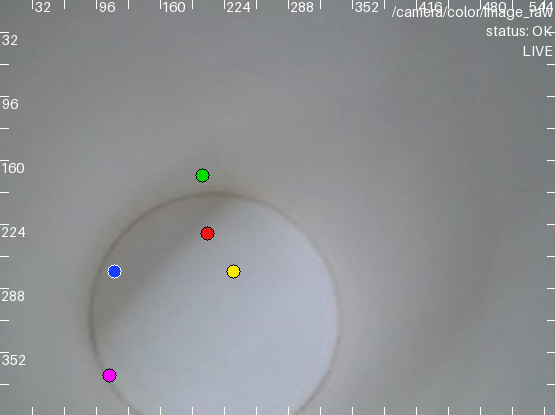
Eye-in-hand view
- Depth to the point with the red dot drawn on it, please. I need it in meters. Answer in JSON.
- {"result_m": 0.14}
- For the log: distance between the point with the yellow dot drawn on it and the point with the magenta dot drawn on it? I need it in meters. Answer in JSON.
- {"result_m": 0.04}
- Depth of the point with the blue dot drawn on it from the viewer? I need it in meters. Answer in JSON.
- {"result_m": 0.13}
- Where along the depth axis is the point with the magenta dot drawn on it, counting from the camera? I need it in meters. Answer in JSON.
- {"result_m": 0.12}
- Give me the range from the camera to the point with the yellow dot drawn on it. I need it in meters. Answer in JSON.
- {"result_m": 0.14}
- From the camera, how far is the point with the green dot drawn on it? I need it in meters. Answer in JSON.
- {"result_m": 0.13}
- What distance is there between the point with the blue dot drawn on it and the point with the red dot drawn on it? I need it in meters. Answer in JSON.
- {"result_m": 0.02}
